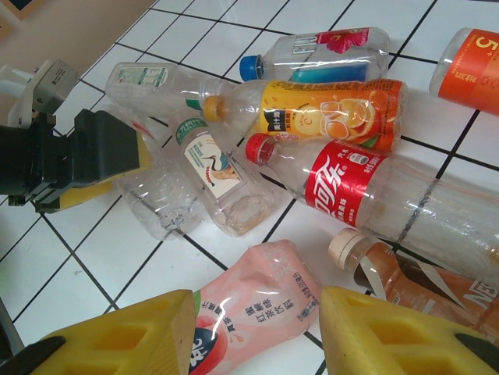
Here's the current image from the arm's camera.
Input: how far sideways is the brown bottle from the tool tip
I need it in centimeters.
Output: right by 10.6 centimeters
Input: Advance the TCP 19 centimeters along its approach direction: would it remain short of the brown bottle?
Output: no
